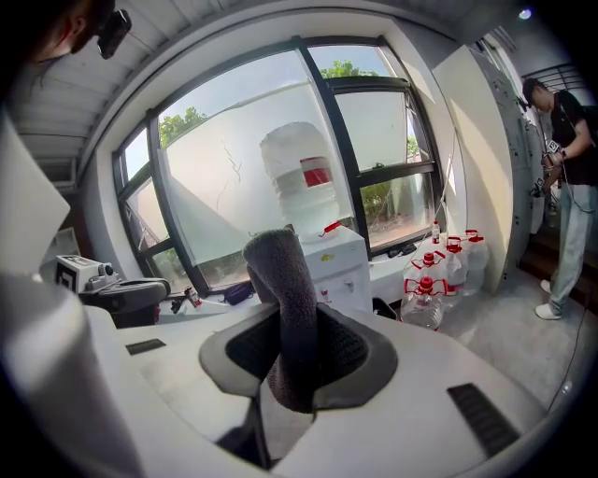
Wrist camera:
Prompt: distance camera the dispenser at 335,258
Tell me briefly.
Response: In this image, the depth of the dispenser at 335,258 is roughly 52 centimeters.

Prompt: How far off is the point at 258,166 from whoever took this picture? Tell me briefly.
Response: From the viewpoint of this photo, the point at 258,166 is 106 centimeters away.

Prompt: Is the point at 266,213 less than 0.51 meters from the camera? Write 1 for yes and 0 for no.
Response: 0

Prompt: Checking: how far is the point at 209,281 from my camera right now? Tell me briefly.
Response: Relative to the camera, the point at 209,281 sits at a depth of 139 centimeters.

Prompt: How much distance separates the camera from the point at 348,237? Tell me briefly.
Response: From the lens, the point at 348,237 is about 55 centimeters away.

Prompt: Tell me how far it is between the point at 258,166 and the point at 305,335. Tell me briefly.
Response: Measured in 3D, the distance from the point at 258,166 to the point at 305,335 is 121 centimeters.

